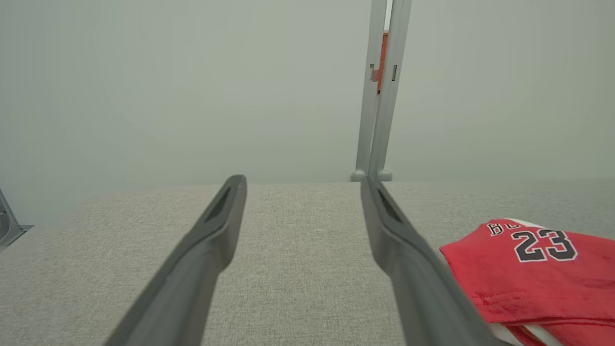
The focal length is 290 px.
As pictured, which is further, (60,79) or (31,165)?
(31,165)

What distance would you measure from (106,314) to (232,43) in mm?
531

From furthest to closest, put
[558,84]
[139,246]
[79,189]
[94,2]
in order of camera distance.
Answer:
[79,189] > [558,84] > [94,2] > [139,246]

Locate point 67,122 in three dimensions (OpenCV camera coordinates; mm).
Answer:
(-569, -120, 635)

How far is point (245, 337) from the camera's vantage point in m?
0.21

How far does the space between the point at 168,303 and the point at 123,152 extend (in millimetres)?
756

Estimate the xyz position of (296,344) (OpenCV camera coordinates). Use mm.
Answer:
(-8, 123, 204)

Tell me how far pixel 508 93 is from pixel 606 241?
588mm

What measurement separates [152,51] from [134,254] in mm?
478

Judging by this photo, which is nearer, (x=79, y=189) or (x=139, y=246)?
(x=139, y=246)

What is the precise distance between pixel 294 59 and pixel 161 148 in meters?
0.39

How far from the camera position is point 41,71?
22.78 inches

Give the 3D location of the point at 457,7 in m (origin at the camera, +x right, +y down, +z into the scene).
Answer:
(0.305, -0.338, 0.581)

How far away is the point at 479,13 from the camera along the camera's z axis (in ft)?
1.93

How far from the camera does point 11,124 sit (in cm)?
62.6

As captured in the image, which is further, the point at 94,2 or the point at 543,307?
the point at 94,2

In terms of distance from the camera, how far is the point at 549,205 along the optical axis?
1.247 feet

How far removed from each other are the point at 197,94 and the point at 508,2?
2.243 ft

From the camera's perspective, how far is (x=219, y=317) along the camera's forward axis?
220mm

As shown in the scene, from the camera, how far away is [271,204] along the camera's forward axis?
36.7 cm

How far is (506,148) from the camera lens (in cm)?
73.7

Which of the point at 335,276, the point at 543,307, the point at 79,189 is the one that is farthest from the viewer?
the point at 79,189

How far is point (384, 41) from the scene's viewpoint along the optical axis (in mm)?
610
